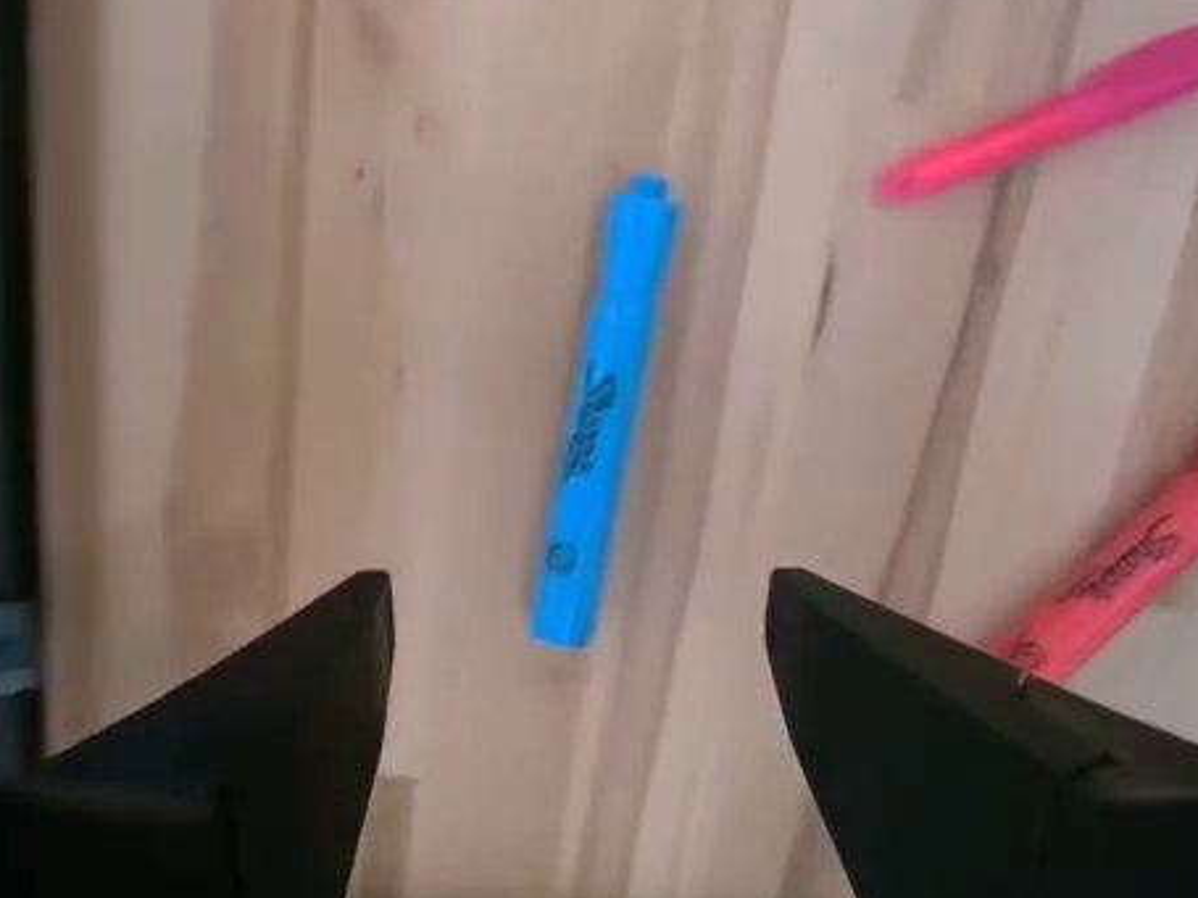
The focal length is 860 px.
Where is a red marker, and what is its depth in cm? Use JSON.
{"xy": [1162, 535], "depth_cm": 22.9}
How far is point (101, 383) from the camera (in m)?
0.219
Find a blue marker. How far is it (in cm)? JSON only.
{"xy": [588, 485], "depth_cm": 21.6}
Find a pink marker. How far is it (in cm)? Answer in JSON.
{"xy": [1072, 109], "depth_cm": 20.5}
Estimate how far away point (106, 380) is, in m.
0.218
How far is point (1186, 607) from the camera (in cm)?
24.3
